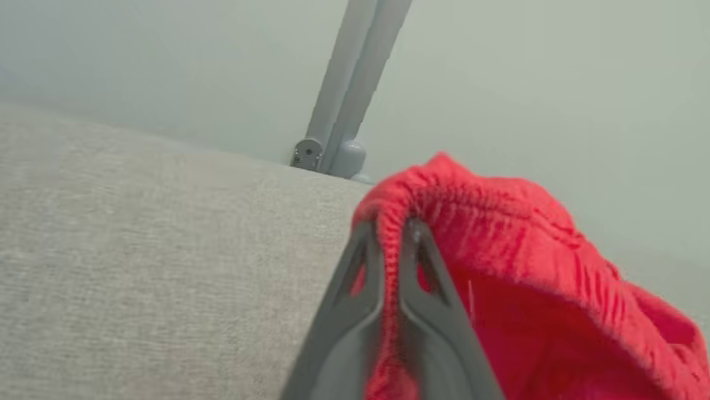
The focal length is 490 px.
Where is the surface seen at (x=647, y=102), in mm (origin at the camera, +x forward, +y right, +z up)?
(613, 384, 128)

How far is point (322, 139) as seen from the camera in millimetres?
584

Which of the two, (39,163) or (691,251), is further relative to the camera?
(691,251)

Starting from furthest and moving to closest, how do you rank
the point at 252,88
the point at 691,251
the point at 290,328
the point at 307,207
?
1. the point at 691,251
2. the point at 252,88
3. the point at 307,207
4. the point at 290,328

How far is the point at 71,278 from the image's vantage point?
0.622 ft

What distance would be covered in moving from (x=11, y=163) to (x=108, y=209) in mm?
52

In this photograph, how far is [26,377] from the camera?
15.5cm

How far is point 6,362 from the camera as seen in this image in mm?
157

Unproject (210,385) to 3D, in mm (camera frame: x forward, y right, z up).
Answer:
(175, -51, -67)

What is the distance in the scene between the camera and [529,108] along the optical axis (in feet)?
1.962

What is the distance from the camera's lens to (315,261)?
0.800 ft

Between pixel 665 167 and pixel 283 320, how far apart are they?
27.07 inches

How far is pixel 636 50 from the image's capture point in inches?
22.28

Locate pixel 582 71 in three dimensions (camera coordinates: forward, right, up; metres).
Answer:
(0.575, 0.277, 0.156)

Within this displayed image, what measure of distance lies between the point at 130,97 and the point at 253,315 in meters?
0.405

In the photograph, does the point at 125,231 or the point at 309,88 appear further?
the point at 309,88

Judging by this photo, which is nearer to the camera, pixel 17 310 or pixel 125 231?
pixel 17 310

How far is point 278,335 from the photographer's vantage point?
0.202m

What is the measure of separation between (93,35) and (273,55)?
174 millimetres

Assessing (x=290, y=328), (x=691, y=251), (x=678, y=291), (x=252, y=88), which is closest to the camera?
(x=290, y=328)

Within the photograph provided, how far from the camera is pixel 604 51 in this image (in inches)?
22.11

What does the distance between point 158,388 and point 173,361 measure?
1.1 centimetres

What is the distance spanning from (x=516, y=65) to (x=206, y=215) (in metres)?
0.444
